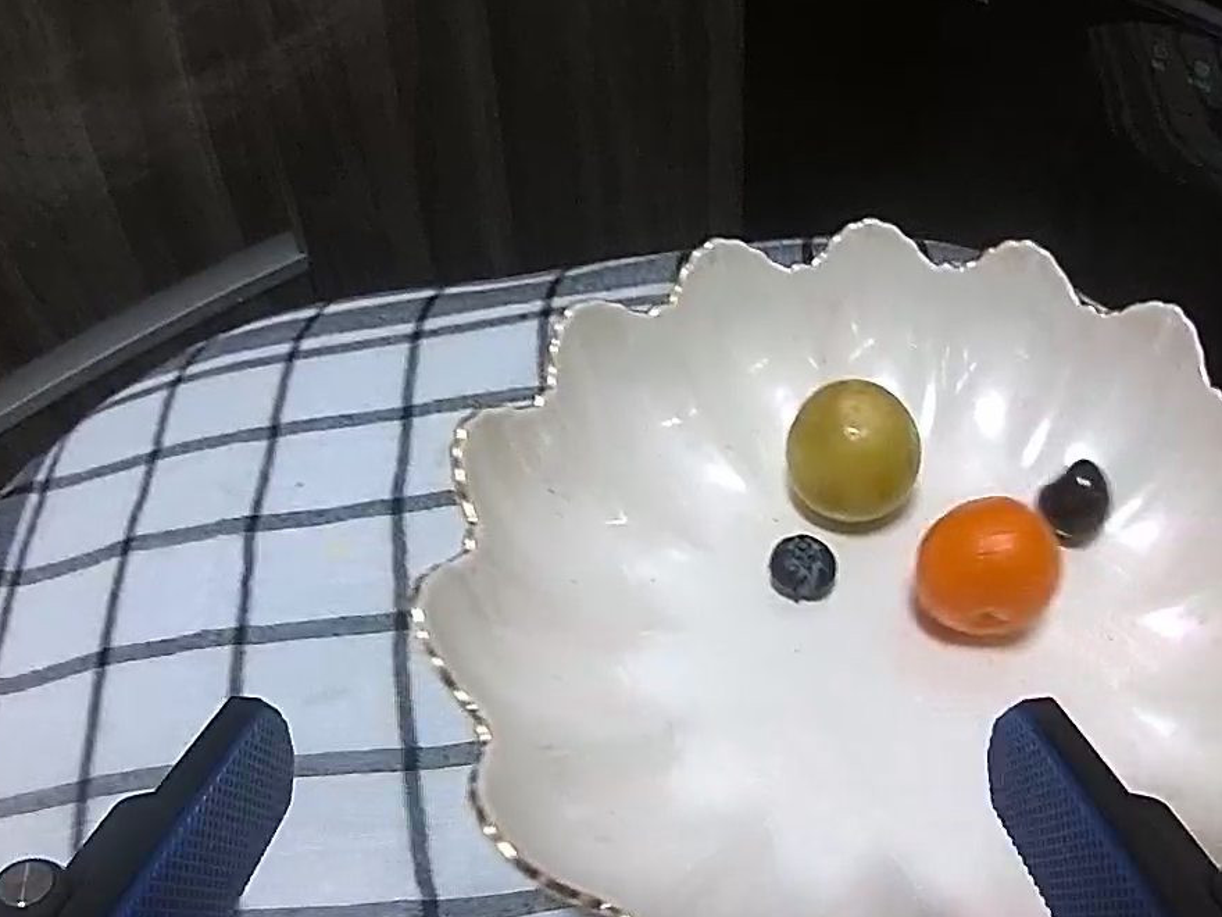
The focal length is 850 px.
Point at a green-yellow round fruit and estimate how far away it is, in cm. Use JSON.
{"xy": [853, 450], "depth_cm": 27.8}
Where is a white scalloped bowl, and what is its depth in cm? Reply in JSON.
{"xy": [929, 853], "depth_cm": 21.5}
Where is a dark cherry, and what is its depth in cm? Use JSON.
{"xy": [1075, 499], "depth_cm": 27.8}
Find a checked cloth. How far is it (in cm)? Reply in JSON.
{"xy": [207, 492], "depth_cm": 33.4}
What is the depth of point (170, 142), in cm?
48.4
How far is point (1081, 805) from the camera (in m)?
0.080
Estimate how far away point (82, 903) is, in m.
0.061
